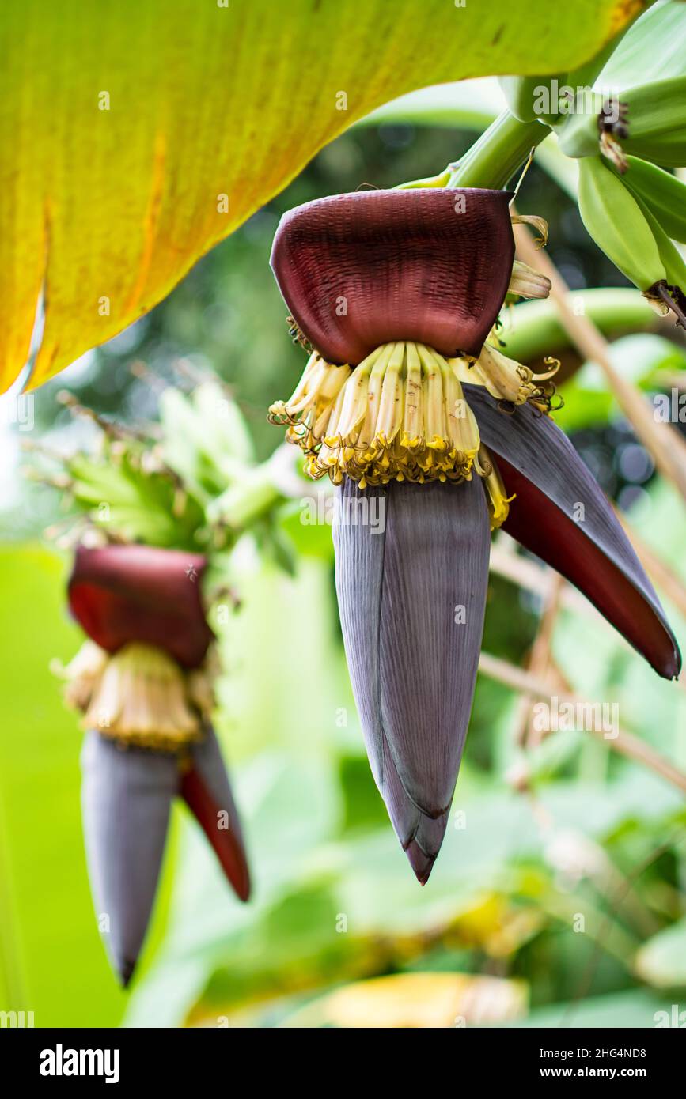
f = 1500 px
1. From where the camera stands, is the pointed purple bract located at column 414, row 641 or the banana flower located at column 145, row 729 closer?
Closer: the pointed purple bract
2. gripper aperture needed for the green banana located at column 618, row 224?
Around 2.5 cm across.
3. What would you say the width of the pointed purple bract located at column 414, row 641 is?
I'd say 6.2 cm.
